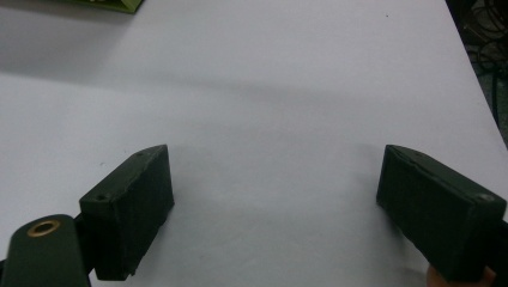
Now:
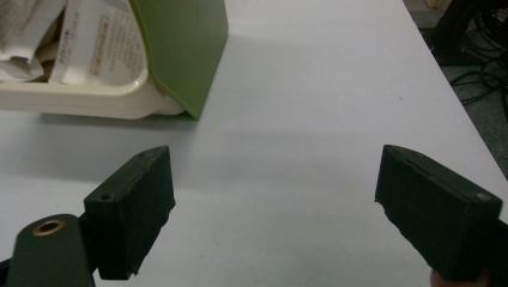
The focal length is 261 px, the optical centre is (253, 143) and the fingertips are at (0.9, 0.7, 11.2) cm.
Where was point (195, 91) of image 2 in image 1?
out of view
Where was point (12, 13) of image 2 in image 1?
out of view
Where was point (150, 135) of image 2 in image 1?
[75, 26]
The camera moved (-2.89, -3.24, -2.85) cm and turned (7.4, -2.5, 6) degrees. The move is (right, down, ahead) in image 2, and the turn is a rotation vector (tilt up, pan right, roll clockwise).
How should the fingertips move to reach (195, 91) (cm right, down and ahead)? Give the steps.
Match in image 1: out of view, so can't triangulate
Depth ≈ 18.2 cm
Right of the camera = (x − centre x) × depth ÷ focal length = (195 − 253) × 18.2 ÷ 261 = -4.0 cm
Down from the camera = (y − centre y) × depth ÷ focal length = (91 − 143) × 18.2 ÷ 261 = -3.6 cm
From the fingertips = (right, down, depth) − fingertips = (-4.0, -3.6, 18.2) − (0.9, 0.7, 11.2) = (-4.9, -4.3, 7.0) cm
Would closing now pinch that exact spot? no
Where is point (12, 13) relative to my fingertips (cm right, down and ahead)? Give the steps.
Match in image 1: out of view, so can't triangulate
Depth ≈ 13.6 cm
Right of the camera = (x − centre x) × depth ÷ focal length = (12 − 253) × 13.6 ÷ 261 = -12.6 cm
Down from the camera = (y − centre y) × depth ÷ focal length = (13 − 143) × 13.6 ÷ 261 = -6.8 cm
From the fingertips = (right, down, depth) − fingertips = (-12.6, -6.8, 13.6) − (0.9, 0.7, 11.2) = (-13.5, -7.5, 2.4) cm
Would closing now pinch that exact spot? no
